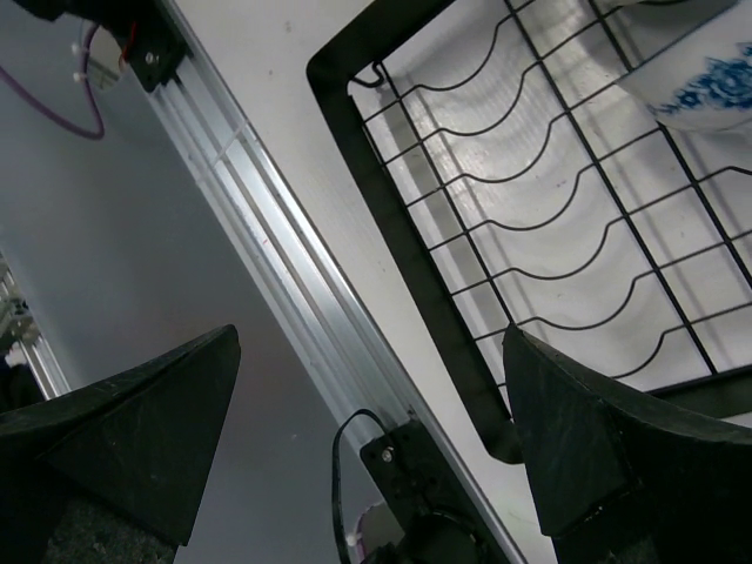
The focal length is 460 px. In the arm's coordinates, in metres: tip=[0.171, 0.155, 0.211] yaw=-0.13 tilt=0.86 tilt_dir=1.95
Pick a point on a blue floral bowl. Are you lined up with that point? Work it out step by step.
Blue floral bowl: pixel (693, 85)
Spot straight below the gripper: (518, 271)
Offset right in the picture ~ 0.087 m
Offset up in the picture ~ 0.090 m
Picture right, in the arm's axes = (cos(yaw), sin(yaw)) = (cos(-0.13), sin(-0.13)) = (0.992, -0.130)
Picture up, in the arm's axes = (-sin(yaw), cos(yaw)) = (0.130, 0.992)
Move = offset right * picture right + offset up * picture up = 0.087 * (0.992, -0.130) + 0.090 * (0.130, 0.992) = (0.098, 0.078) m
Target = tip + move = (0.171, 0.155) + (0.098, 0.078) = (0.269, 0.233) m
Length of the move = sqrt(0.098**2 + 0.078**2) = 0.125 m
Lined up (within 0.02 m)? 0.125 >= 0.02, so no
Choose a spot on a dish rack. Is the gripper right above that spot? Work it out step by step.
Dish rack: pixel (534, 202)
Spot straight below the gripper: (518, 271)
Offset right in the picture ~ 0.009 m
Offset up in the picture ~ 0.046 m
Picture right, in the arm's axes = (cos(yaw), sin(yaw)) = (cos(-0.13), sin(-0.13)) = (0.992, -0.130)
Picture up, in the arm's axes = (-sin(yaw), cos(yaw)) = (0.130, 0.992)
Move = offset right * picture right + offset up * picture up = 0.009 * (0.992, -0.130) + 0.046 * (0.130, 0.992) = (0.015, 0.044) m
Target = tip + move = (0.171, 0.155) + (0.015, 0.044) = (0.186, 0.199) m
Length of the move = sqrt(0.015**2 + 0.044**2) = 0.046 m
Lined up (within 0.02 m)? 0.046 >= 0.02, so no
